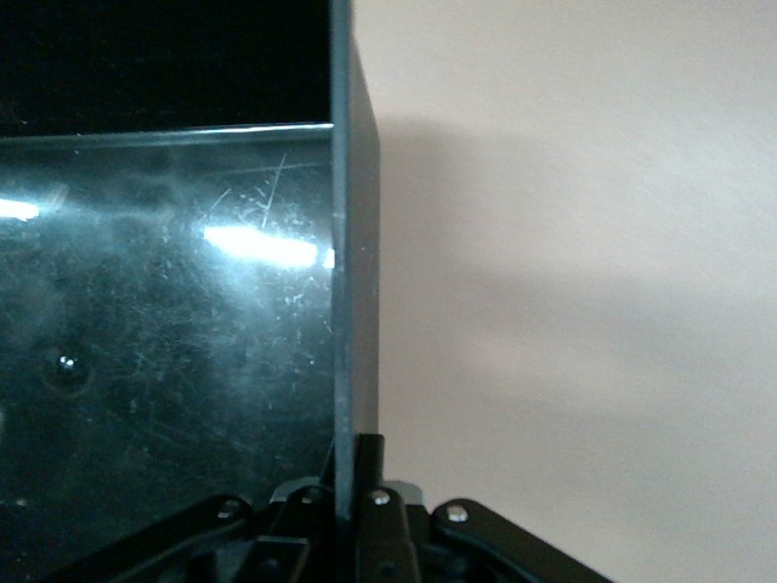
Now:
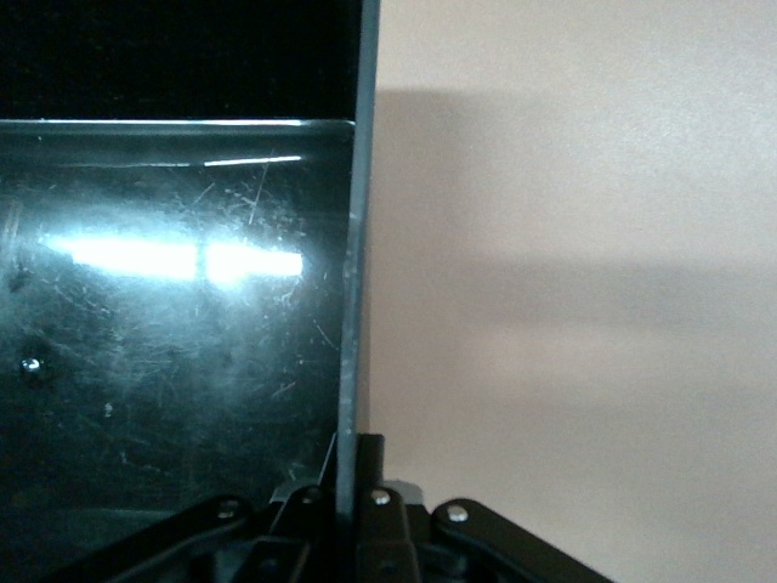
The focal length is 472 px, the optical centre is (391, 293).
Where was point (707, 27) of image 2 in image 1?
[757, 267]
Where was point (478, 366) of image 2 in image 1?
[531, 491]
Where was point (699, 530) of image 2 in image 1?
out of view
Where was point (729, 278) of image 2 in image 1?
[742, 454]
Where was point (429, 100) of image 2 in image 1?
[531, 285]
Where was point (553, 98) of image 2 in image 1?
[629, 300]
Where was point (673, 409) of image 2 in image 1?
[680, 547]
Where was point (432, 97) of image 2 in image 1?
[535, 284]
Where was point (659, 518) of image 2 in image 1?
out of view
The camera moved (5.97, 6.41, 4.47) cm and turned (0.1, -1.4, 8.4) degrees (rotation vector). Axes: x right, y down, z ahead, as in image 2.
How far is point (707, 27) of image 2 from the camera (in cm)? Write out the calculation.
In image 1: (757, 267)
Lens distortion: small
Corrected for the turn = (757, 267) rotated by (-0.1, 1.4, -8.4) degrees = (768, 212)
Disparity in y = 212 - 27 = 185 px
Pixels from centre = 212 - 293 = -81 px
Depth = (focal length * move down - pixels from centre * move ahead) / disparity = (472 * 6.41 - (-81) * 4.47) / 185 = (3025.52 - (-362.07)) / 185 = 3387.59 / 185 = 18.3 cm
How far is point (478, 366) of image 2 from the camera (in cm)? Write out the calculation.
In image 1: (531, 491)
Lens distortion: small
Corrected for the turn = (531, 491) rotated by (-0.1, 1.4, -8.4) degrees = (572, 470)
Disparity in y = 470 - 366 = 104 px
Pixels from centre = 470 - 293 = 177 px
Depth = (focal length * move down - pixels from centre * move ahead) / disparity = (472 * 6.41 - 177 * 4.47) / 104 = (3025.52 - 791.19) / 104 = 2234.33 / 104 = 21.5 cm
